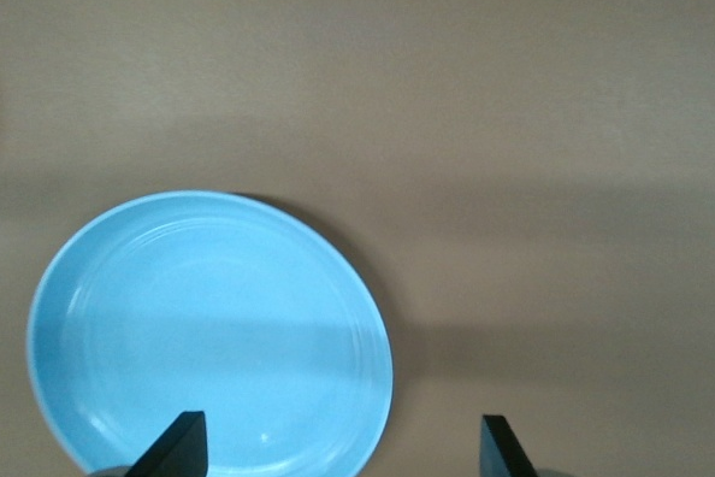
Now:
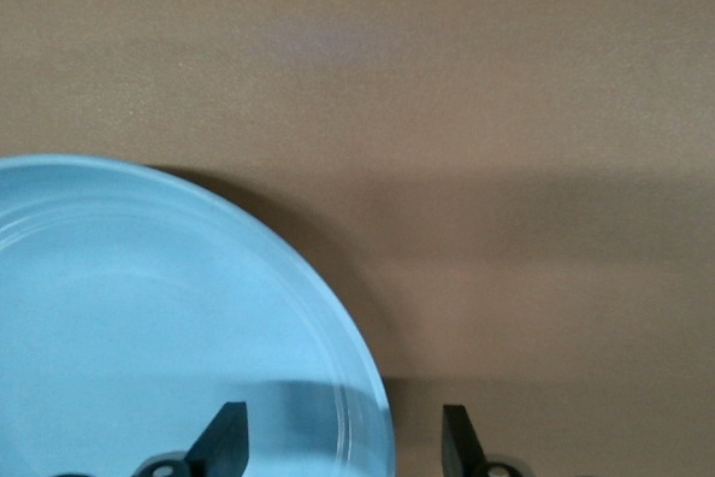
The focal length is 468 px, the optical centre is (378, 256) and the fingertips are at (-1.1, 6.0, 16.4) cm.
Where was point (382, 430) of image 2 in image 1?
[384, 358]
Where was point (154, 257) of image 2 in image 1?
[238, 250]
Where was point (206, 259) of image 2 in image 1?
[272, 252]
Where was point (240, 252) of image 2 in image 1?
[294, 247]
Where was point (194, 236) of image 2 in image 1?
[265, 237]
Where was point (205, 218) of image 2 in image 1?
[274, 226]
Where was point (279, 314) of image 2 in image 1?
[317, 285]
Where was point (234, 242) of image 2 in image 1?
[291, 241]
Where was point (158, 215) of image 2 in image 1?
[242, 224]
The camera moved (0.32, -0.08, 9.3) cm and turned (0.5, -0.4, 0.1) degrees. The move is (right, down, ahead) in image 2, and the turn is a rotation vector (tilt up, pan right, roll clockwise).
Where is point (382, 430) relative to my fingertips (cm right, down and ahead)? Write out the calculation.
Match in image 1: (384, 358)
Lens distortion: small
With the camera's turn undone = (384, 358) rotated by (-0.5, 0.4, -0.1) degrees = (387, 362)
Parallax in y = 362 - 430 = -68 px
Pixels from centre = 362 - 256 = 106 px
Depth = (focal length * move down - pixels from centre * move ahead) / parallax = (468 * (-0.08) - 106 * 9.3) / (-68) = (-37.44 - 985.8) / (-68) = -1023.24 / (-68) = 15.0 cm
Right of the camera = (x - centre x) * depth / focal length = (382 - 378) * 15.0 / 468 = 0.1 cm
Down from the camera = (y - centre y) * depth / focal length = (430 - 256) * 15.0 / 468 = 5.6 cm
Offset = (right, down, depth) - fingertips = (0.1, 5.6, 15.0) - (-1.1, 6.0, 16.4) = (1.2, -0.4, -1.4) cm
Between the fingers? yes
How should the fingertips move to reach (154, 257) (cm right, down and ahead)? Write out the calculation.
Match in image 1: (238, 250)
Lens distortion: small
With the camera's turn undone = (238, 250) rotated by (-0.5, 0.4, -0.1) degrees = (242, 254)
Parallax in x = 242 - 154 = 88 px
Pixels from centre = 242 - 378 = -136 px
Depth = (focal length * move right - pixels from centre * move ahead) / parallax = (468 * 0.32 - (-136) * 9.3) / 88 = (149.76 - (-1264.8)) / 88 = 1414.56 / 88 = 16.1 cm
Right of the camera = (x - centre x) * depth / focal length = (154 - 378) * 16.1 / 468 = -7.7 cm
Down from the camera = (y - centre y) * depth / focal length = (257 - 256) * 16.1 / 468 = 0.0 cm
Offset = (right, down, depth) - fingertips = (-7.7, 0.0, 16.1) - (-1.1, 6.0, 16.4) = (-6.6, -6.0, -0.3) cm
Between the fingers? no
